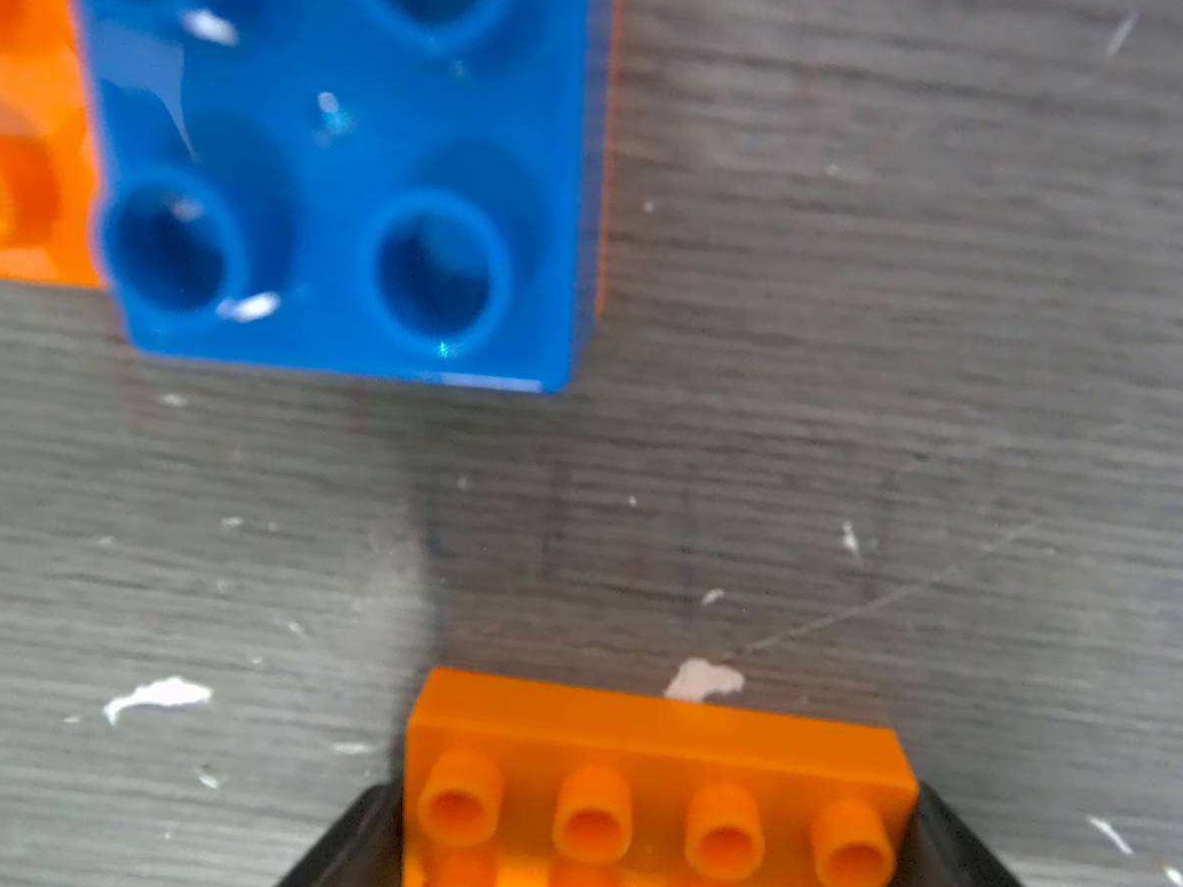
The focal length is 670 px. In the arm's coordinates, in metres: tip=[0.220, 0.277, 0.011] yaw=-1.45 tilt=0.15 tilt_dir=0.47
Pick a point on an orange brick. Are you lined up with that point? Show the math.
Orange brick: pixel (697, 832)
Where the gripper would land: (676, 813)
Error right in the image ≈ 0.002 m
Error up in the image ≈ 0.011 m (measured parallel to the ground, though from here the point appears below the landing spot)
Image right, in the arm's axes = (cos(yaw), sin(yaw)) = (cos(-1.45), sin(-1.45)) = (0.121, -0.993)
Image up, in the arm's axes = (-sin(yaw), cos(yaw)) = (0.993, 0.121)
Move = error right · image right + error up · image up = 0.002 · (0.121, -0.993) + 0.011 · (0.993, 0.121) = (0.011, -0.001) m
Target = tip + move = (0.220, 0.277) + (0.011, -0.001) = (0.231, 0.276) m
Length of the move = √(0.011² + (-0.001)²) = 0.011 m
Lined up (within 0.02 m)? 0.011 < 0.02, so yes
